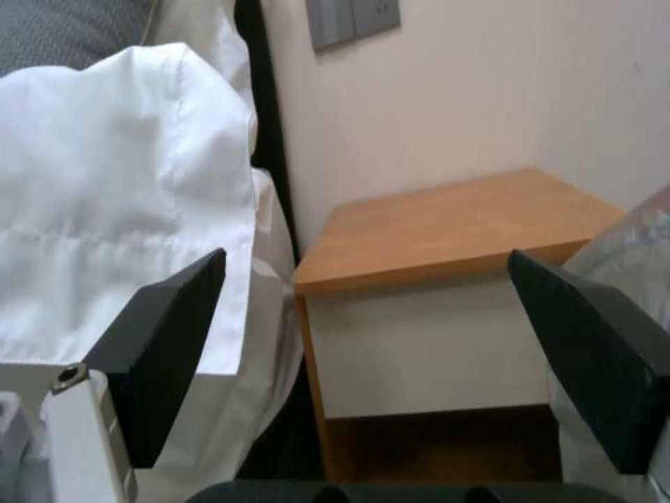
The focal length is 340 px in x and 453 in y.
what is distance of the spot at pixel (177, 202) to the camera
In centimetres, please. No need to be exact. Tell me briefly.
The depth of the spot at pixel (177, 202) is 16cm.

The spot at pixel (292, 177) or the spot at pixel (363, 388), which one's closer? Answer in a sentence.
In this photo, of the spot at pixel (363, 388) and the spot at pixel (292, 177), the one closer to the camera is the spot at pixel (363, 388).

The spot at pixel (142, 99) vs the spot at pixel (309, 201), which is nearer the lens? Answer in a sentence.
Of the two, the spot at pixel (142, 99) and the spot at pixel (309, 201), the one nearest the camera is the spot at pixel (142, 99).

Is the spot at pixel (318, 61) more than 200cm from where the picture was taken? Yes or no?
no

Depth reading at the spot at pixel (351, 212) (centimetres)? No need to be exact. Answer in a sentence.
Along the camera's viewing axis, the spot at pixel (351, 212) is 65cm out.

